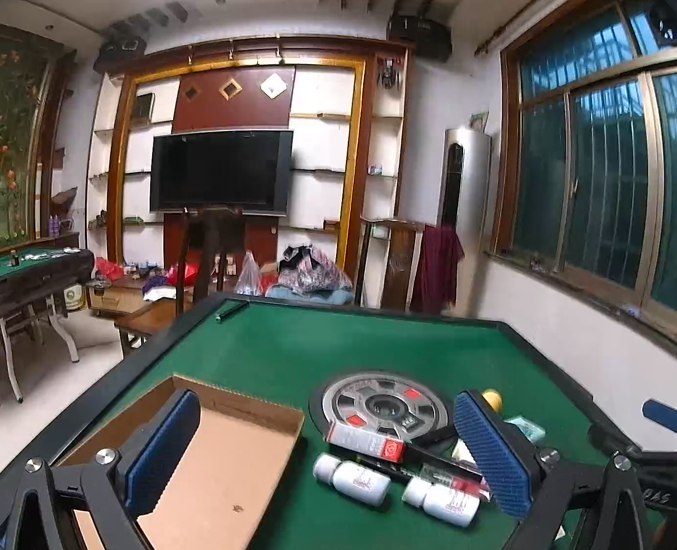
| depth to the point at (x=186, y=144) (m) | 2.07 |
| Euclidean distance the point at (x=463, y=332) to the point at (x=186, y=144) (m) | 2.39 |
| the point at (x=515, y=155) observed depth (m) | 1.81 |
